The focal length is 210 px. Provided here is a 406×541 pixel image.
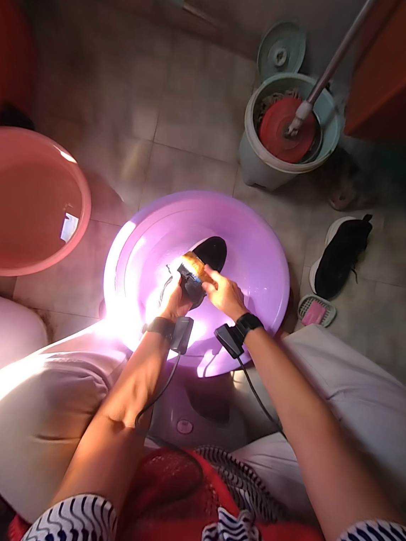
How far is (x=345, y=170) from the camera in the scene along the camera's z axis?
71.4cm

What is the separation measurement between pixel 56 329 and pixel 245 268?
59.9 centimetres

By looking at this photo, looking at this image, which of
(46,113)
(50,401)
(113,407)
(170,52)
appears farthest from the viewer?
(170,52)

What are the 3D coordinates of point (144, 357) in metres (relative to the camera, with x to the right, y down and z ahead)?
(-0.105, 0.155, 0.375)

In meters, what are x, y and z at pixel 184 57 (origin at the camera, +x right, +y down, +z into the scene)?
(-0.063, -0.705, 0.693)

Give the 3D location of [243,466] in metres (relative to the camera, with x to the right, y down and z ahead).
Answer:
(0.071, 0.348, 0.371)

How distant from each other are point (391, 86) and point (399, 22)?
116 mm

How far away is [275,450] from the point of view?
0.383 m

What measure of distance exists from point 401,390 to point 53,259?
742 mm

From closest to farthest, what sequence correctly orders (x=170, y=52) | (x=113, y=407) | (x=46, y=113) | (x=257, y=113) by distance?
(x=113, y=407)
(x=257, y=113)
(x=46, y=113)
(x=170, y=52)

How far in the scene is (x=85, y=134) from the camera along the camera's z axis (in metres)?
0.634

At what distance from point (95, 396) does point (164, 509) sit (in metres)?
0.169

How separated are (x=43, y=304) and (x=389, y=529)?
0.773 m

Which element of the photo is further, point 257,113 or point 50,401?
point 257,113

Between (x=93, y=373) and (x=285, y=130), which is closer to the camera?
(x=93, y=373)

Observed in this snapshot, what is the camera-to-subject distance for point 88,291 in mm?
642

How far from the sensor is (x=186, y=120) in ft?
2.288

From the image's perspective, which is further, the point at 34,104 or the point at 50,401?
the point at 34,104

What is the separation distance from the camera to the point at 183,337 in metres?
0.410

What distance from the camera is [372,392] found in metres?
0.353

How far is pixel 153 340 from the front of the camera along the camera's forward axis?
0.400m

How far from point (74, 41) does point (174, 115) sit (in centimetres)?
36.1

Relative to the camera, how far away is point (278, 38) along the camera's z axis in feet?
2.172
